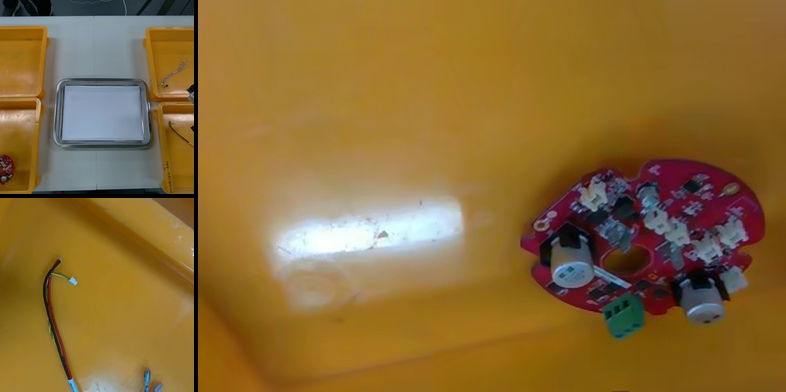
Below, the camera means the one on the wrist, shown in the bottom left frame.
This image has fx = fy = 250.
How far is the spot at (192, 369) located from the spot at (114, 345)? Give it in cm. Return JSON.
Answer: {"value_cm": 7.1}
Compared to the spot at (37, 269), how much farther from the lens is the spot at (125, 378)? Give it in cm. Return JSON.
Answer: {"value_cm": 2.9}
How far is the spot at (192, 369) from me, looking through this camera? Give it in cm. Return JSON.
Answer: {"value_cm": 20.7}
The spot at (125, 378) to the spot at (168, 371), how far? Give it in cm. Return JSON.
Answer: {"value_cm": 3.7}
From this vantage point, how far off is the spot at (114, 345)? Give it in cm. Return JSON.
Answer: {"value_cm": 20.0}
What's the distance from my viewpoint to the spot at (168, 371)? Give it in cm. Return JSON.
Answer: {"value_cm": 20.7}
